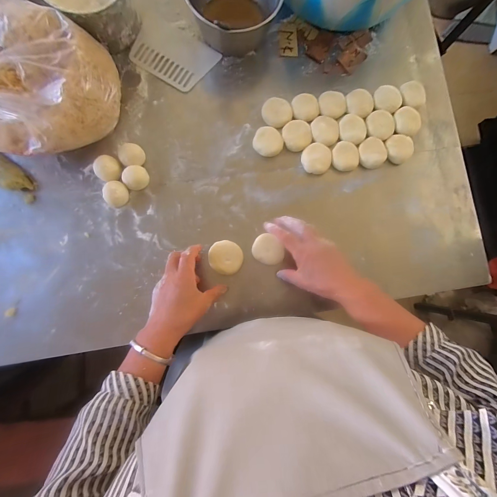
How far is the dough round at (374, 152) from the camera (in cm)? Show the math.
Endpoints: (372, 136), (372, 169)
Actual span: about 6.7 cm
Apparent span = 169 - 136 = 33 px
Focal length: about 250 px
Depth = focal length * actual span / apparent span = 250 * 6.7 / 33 = 50.8 cm
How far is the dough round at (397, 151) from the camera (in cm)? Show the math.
Endpoints: (399, 134), (399, 165)
Actual span: about 6.3 cm
Apparent span = 165 - 134 = 31 px
Depth = focal length * actual span / apparent span = 250 * 6.3 / 31 = 50.8 cm
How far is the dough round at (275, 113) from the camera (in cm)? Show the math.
Endpoints: (261, 113), (292, 113)
Actual span: about 6.4 cm
Apparent span = 292 - 261 = 31 px
Depth = focal length * actual span / apparent span = 250 * 6.4 / 31 = 51.6 cm
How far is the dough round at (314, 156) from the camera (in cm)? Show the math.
Endpoints: (316, 142), (316, 175)
Actual span: about 6.5 cm
Apparent span = 175 - 142 = 33 px
Depth = focal length * actual span / apparent span = 250 * 6.5 / 33 = 49.2 cm
